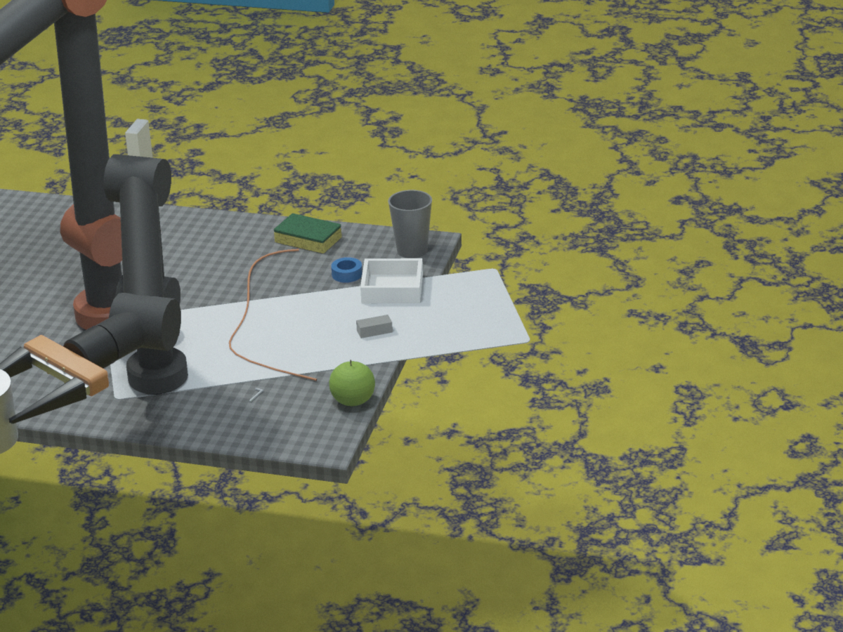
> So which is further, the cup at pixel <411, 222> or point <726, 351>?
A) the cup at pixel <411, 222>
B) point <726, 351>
B
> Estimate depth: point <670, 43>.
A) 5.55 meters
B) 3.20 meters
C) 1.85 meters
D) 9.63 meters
A
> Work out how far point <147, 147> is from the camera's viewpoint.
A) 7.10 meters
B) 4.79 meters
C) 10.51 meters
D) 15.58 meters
B
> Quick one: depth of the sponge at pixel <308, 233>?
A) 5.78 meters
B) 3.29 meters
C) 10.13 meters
B
